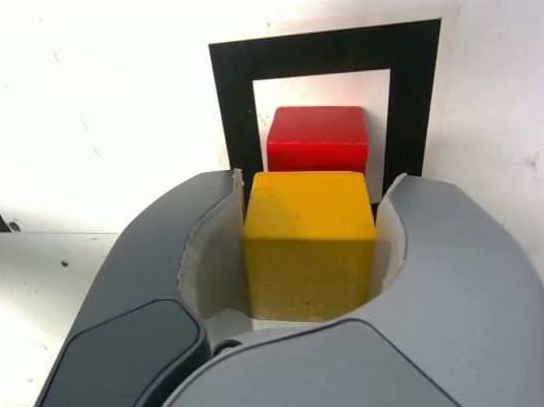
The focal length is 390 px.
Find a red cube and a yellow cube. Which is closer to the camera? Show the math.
Red cube: at (324, 139), depth ≈ 15.4 cm
Yellow cube: at (309, 230), depth ≈ 12.0 cm
Comparison: 12.0 < 15.4
Answer: yellow cube
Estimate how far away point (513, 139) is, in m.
0.177
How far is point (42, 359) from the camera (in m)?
0.379
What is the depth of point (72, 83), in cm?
20.1
